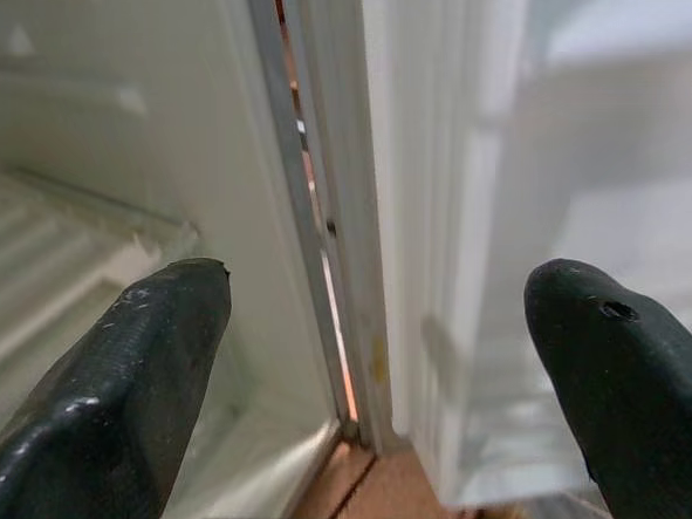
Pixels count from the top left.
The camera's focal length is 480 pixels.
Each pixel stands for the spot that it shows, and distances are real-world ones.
Between pixel (x=248, y=39) and pixel (x=679, y=415), how far is it?
Answer: 21.9 centimetres.
Estimate, in the real 3D scene, the distance from pixel (x=621, y=468) to pixel (x=485, y=164).
Answer: 9.6 centimetres.
What's the camera's distance to pixel (x=621, y=468)?
Answer: 7.2 centimetres.
